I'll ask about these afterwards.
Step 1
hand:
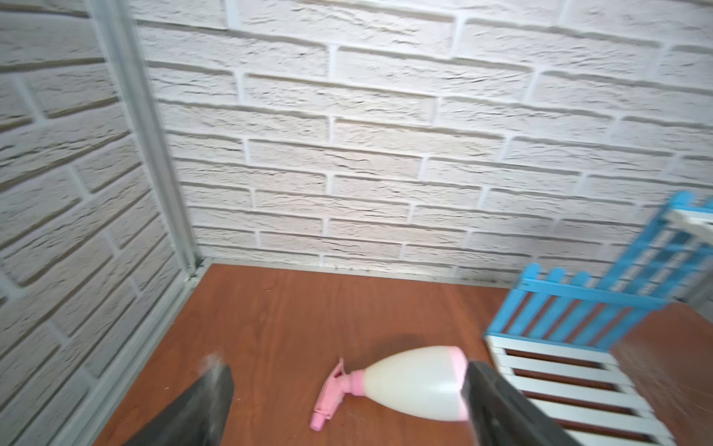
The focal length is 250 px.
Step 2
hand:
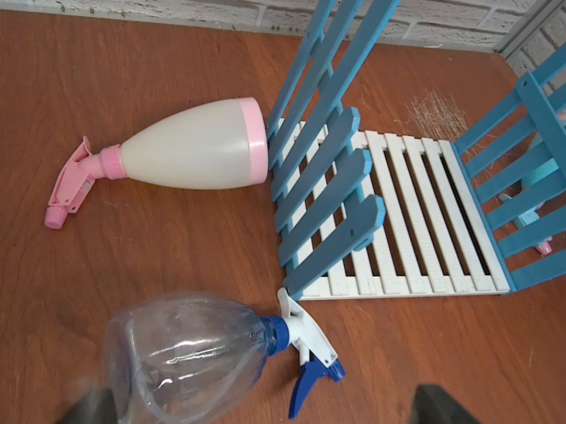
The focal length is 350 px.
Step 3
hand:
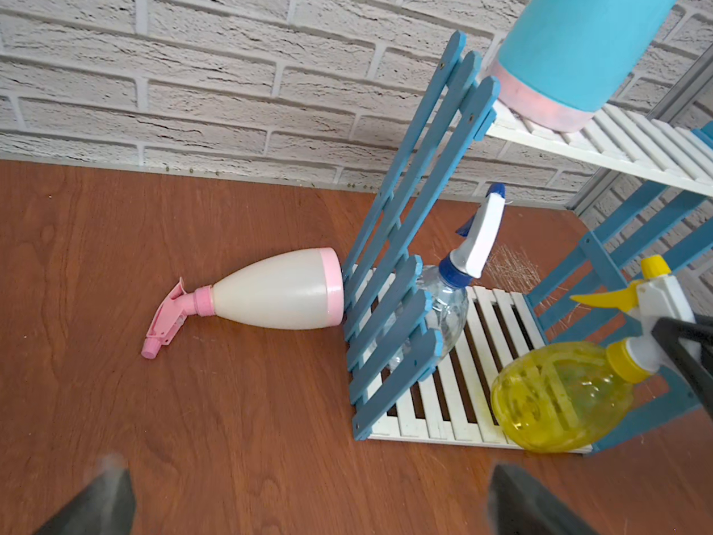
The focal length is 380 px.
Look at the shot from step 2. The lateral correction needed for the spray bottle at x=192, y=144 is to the left.
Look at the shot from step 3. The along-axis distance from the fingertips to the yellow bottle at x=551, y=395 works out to 19.9 centimeters.
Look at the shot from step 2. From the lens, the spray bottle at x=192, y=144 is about 32.3 centimeters away.
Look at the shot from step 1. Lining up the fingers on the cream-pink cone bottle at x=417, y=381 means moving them 8.5 centimeters right and 21.9 centimeters down.
